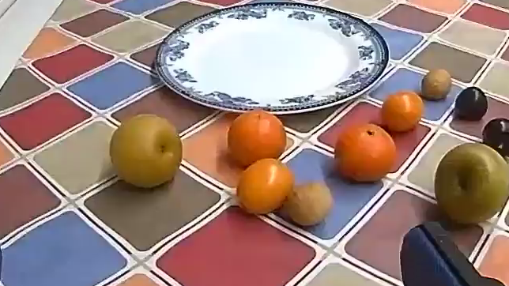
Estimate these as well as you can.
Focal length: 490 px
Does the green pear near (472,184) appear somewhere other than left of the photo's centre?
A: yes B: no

A

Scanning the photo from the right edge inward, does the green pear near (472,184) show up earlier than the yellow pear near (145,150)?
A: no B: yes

B

